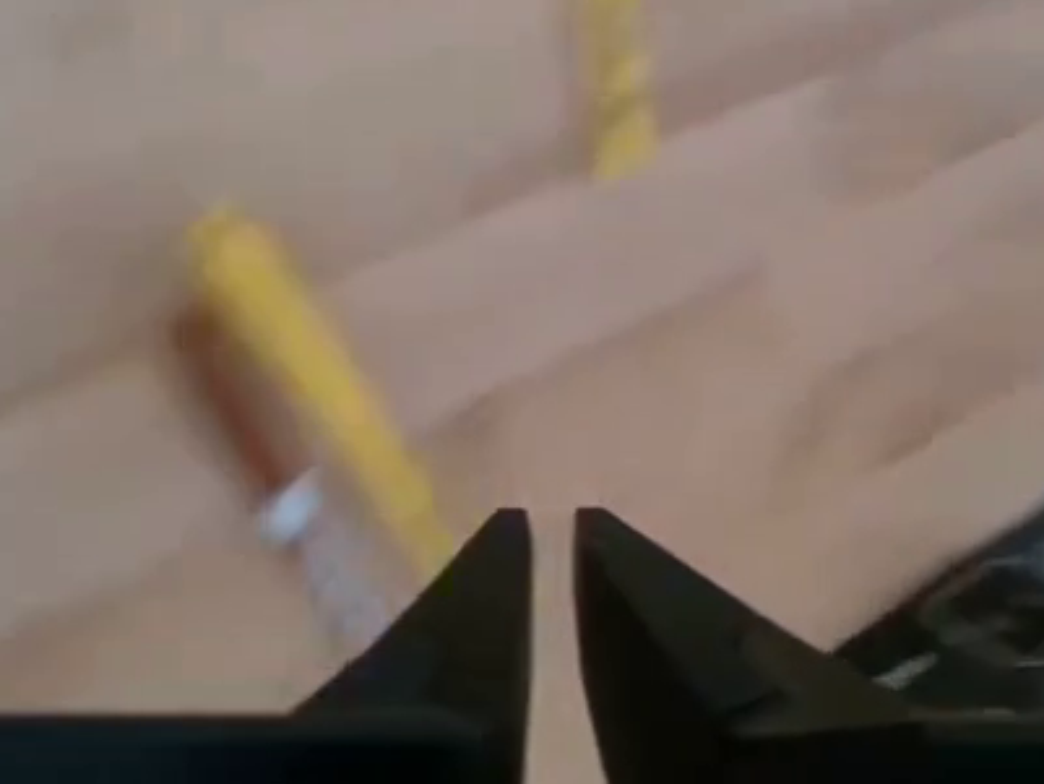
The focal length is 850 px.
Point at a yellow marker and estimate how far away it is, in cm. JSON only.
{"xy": [246, 277], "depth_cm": 19.8}
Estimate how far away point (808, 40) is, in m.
0.264
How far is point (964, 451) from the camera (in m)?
0.333
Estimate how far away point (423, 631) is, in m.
0.071
